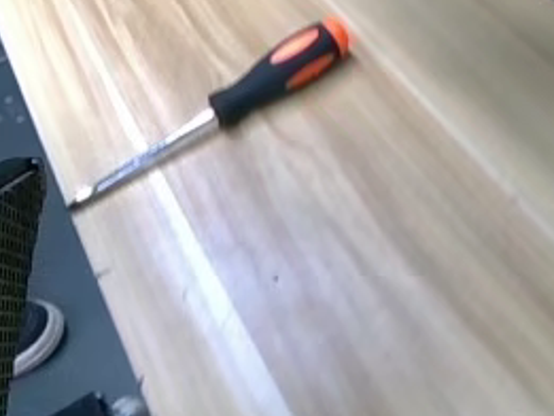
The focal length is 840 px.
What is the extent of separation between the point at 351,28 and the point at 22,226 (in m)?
0.40

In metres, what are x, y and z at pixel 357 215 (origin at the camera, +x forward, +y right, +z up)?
(0.404, 0.038, -0.003)

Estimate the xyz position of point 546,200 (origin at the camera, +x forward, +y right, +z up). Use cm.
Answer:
(38.4, 12.1, 0.4)

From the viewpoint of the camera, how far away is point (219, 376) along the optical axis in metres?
0.38

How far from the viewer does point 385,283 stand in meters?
0.38

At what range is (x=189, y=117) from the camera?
46.6 centimetres

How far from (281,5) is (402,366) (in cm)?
24.0

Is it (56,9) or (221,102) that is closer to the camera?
(221,102)

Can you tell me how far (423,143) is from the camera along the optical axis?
41.8 cm

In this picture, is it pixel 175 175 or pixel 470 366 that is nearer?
pixel 470 366

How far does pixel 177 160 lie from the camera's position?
0.45 meters

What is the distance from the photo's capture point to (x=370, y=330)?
37.1 cm

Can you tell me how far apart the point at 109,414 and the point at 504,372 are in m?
0.70

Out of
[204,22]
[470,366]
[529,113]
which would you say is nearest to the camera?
[470,366]

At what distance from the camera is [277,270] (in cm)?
39.8

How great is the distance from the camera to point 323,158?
0.43 m

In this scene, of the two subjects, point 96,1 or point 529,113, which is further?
point 96,1

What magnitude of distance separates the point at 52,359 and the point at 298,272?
0.82 m

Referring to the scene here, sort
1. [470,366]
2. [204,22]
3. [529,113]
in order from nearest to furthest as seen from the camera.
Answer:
[470,366] → [529,113] → [204,22]

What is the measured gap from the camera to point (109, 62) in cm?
50.8

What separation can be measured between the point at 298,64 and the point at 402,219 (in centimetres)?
10.8

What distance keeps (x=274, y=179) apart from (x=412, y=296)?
96 millimetres

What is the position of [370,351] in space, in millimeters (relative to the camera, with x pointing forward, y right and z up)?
(366, 39, -60)
